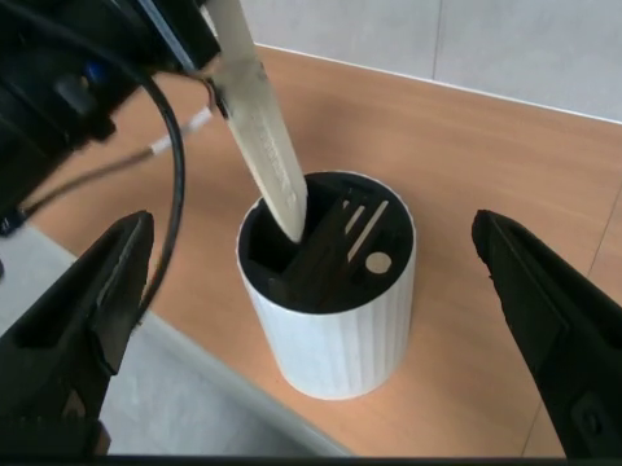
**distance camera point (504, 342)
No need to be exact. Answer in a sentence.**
Point (504, 342) appears at a camera distance of 49cm.

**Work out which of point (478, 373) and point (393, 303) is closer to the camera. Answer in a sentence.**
Out of point (478, 373) and point (393, 303), closest to the camera is point (393, 303).

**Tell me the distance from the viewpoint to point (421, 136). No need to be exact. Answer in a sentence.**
Looking through the camera, point (421, 136) is about 73cm away.

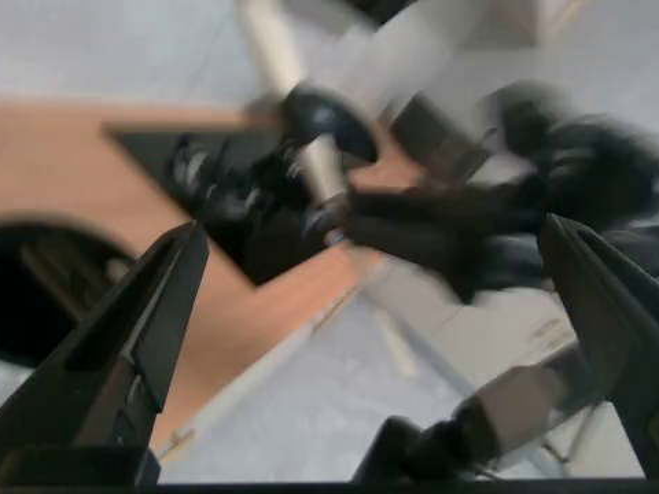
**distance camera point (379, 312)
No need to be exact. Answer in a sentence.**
Point (379, 312) appears at a camera distance of 231cm.

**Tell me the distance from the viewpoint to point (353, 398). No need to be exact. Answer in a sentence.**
Looking through the camera, point (353, 398) is about 189cm away.

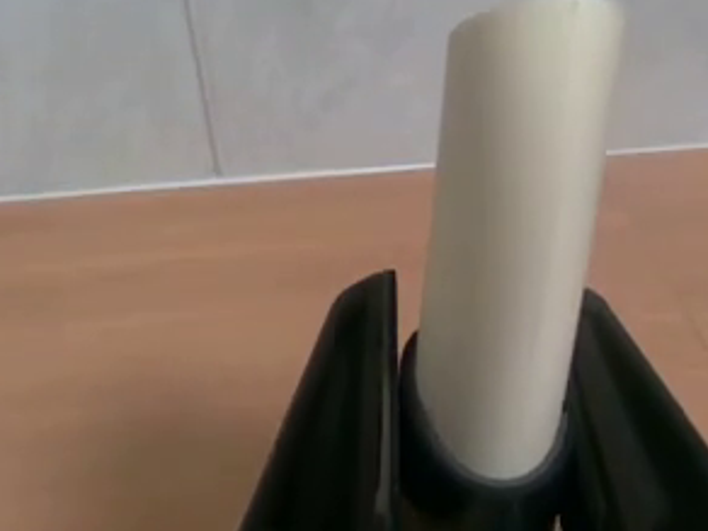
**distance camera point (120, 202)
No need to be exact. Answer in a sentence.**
Point (120, 202) appears at a camera distance of 61cm.

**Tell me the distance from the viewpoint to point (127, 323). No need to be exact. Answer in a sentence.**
Looking through the camera, point (127, 323) is about 51cm away.

